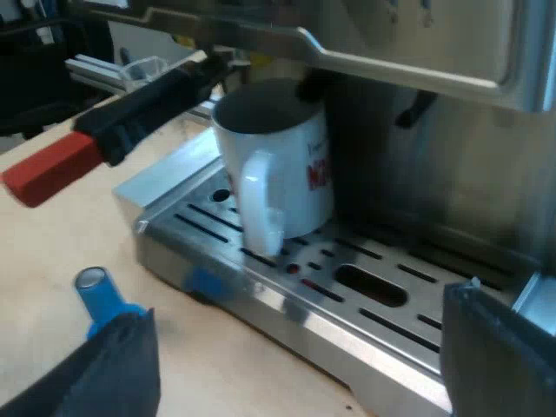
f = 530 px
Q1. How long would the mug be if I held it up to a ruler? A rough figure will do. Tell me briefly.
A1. At its longest, the mug measures roughly 120 mm.

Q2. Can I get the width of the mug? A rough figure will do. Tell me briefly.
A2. The real width of the mug is roughly 75 mm.

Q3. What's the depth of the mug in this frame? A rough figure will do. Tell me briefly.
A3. The mug is at a depth of 360 mm.

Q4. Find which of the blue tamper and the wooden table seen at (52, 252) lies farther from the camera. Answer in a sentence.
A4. From the camera's viewpoint, the farther of the blue tamper and the wooden table is the wooden table.

